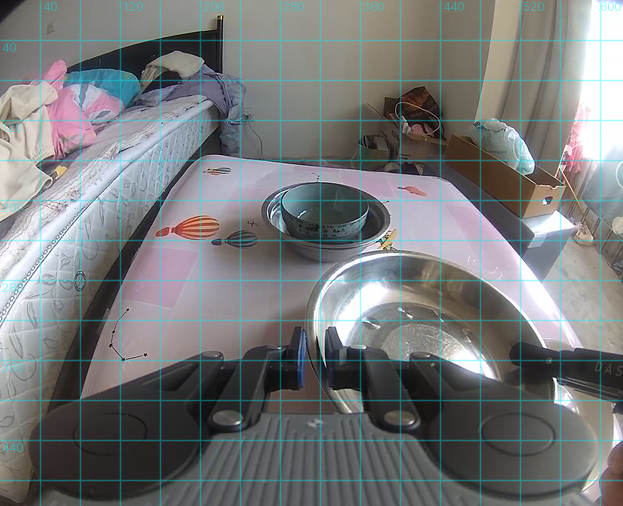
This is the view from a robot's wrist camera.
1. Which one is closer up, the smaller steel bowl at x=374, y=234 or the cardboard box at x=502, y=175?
the smaller steel bowl
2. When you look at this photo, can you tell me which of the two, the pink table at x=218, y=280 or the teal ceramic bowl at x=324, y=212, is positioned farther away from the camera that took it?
the teal ceramic bowl
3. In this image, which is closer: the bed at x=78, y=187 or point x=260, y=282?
point x=260, y=282
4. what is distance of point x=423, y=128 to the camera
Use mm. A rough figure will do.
approximately 1437 mm
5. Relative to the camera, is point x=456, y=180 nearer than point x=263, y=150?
yes
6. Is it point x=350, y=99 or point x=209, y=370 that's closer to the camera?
point x=209, y=370
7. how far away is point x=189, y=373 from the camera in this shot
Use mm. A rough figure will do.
approximately 80 mm
